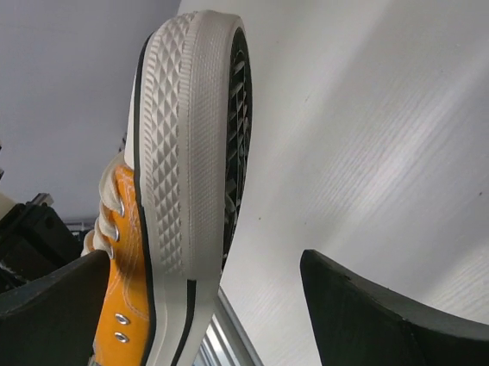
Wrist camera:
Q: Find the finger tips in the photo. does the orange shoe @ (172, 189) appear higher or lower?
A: Higher.
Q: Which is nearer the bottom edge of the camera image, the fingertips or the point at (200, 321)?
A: The point at (200, 321).
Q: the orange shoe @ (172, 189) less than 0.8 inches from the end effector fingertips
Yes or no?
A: No.
